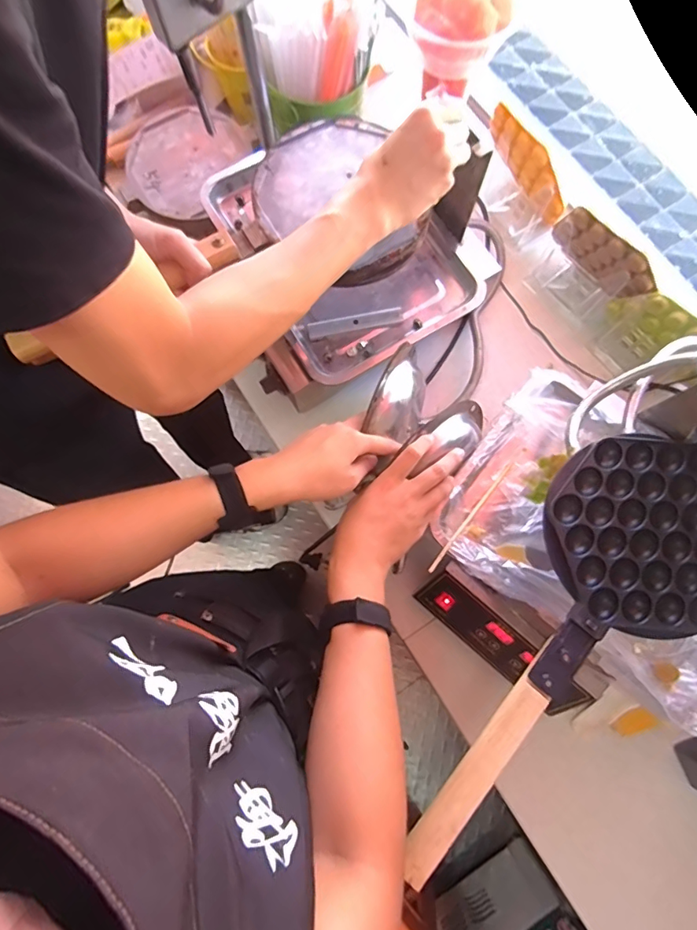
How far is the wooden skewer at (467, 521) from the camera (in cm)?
54.6
